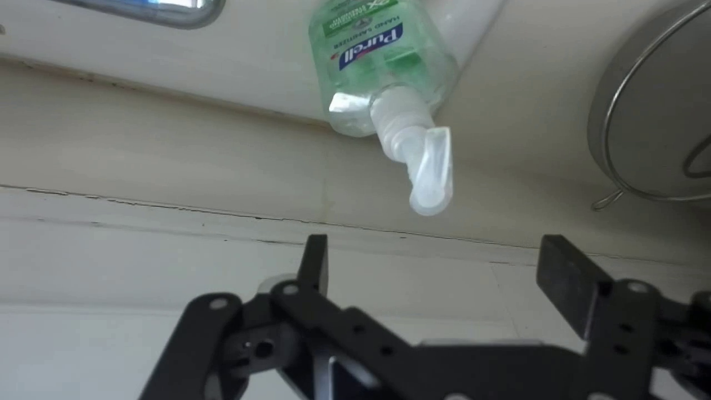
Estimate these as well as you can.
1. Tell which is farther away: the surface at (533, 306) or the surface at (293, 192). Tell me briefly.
The surface at (533, 306) is further away.
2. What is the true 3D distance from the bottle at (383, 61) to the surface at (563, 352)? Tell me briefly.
About 16.9 cm.
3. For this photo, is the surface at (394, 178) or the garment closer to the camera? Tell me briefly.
This photo doesn't show any garment.
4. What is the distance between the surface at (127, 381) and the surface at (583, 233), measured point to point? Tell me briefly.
About 40.7 cm, straight-line.
